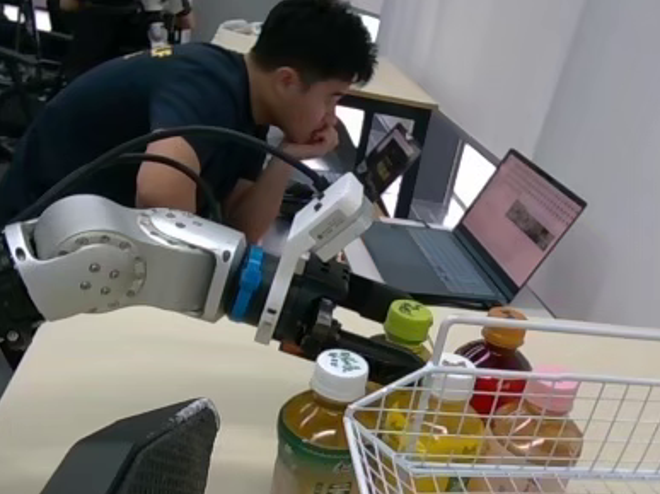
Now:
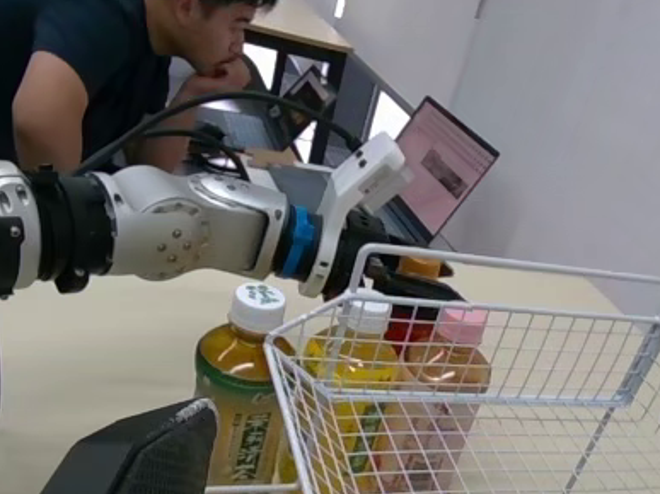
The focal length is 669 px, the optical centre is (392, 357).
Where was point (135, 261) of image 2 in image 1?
moved
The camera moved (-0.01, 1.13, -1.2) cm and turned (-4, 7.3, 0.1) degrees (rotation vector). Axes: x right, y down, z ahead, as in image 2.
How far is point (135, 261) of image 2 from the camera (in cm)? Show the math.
Same point in image 1: it moved, so can't triangulate
Estimated depth: about 36.0 cm
